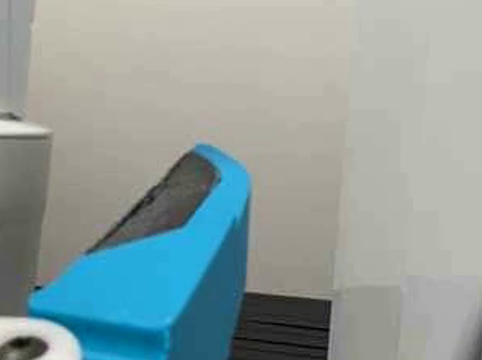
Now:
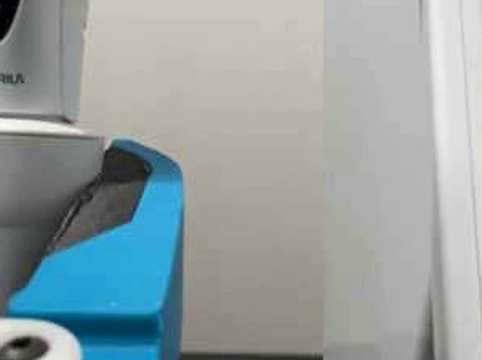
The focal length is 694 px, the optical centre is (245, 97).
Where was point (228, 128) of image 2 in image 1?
[244, 43]
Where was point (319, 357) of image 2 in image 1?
[327, 301]
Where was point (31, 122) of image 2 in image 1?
moved
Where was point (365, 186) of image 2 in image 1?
[392, 181]
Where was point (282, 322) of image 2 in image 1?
[290, 246]
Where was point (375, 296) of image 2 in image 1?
[392, 311]
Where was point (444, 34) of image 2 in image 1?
out of view
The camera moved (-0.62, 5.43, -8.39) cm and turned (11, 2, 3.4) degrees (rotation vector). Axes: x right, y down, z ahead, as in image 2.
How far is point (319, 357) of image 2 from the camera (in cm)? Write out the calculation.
In image 1: (327, 301)
Lens distortion: small
Without the rotation = (327, 301) rotated by (-11, -2, -3.4) degrees = (325, 450)
Disparity in y = 450 - 357 = 93 px
Pixels from centre = 450 - 97 = 353 px
Depth = (focal length * move down - pixels from centre * move ahead) / disparity = (694 * 5.43 - 353 * (-8.39)) / 93 = (3768.42 - (-2961.67)) / 93 = 6730.09 / 93 = 72.4 cm
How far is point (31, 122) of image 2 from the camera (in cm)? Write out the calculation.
In image 1: it moved, so can't triangulate
Depth: about 11.9 cm
